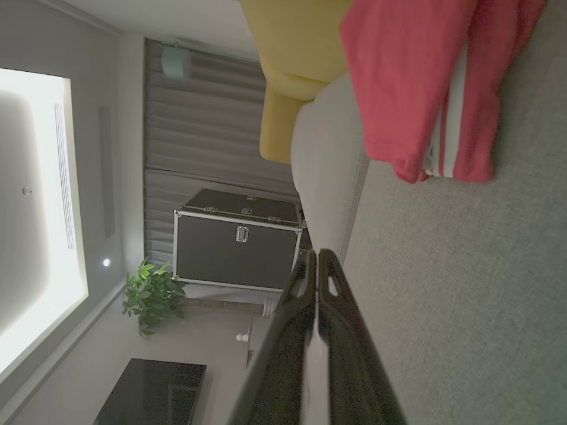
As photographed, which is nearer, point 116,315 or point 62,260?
point 62,260

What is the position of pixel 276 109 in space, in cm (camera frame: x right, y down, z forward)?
(-5.7, -91.1, 269.5)

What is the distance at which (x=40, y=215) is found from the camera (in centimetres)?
270.3

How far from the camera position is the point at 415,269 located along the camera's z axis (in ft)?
0.69

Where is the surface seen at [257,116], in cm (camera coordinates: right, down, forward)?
(-29.6, -112.4, 357.1)

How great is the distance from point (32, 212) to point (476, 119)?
10.862ft

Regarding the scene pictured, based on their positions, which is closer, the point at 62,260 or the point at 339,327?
the point at 339,327

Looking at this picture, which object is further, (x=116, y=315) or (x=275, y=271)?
(x=116, y=315)

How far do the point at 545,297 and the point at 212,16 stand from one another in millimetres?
2335

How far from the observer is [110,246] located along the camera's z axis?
3.89 m

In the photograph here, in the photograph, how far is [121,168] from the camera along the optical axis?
12.283 feet

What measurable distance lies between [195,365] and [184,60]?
115.11 inches

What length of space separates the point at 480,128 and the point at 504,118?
0.02 m

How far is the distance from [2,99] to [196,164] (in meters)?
1.80

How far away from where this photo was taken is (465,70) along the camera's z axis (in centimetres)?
15.5

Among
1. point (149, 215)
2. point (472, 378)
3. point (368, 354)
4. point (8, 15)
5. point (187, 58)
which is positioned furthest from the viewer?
point (149, 215)

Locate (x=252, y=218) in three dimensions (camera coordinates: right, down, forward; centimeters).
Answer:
(-28.9, 6.3, 283.6)

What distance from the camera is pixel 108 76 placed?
10.839ft

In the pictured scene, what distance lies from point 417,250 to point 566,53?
0.456ft

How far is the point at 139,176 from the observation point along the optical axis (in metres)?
3.77

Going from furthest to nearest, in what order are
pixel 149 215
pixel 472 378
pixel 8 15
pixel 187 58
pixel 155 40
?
pixel 149 215 → pixel 155 40 → pixel 187 58 → pixel 8 15 → pixel 472 378

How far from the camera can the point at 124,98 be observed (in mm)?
3520

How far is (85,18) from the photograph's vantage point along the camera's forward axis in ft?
8.64
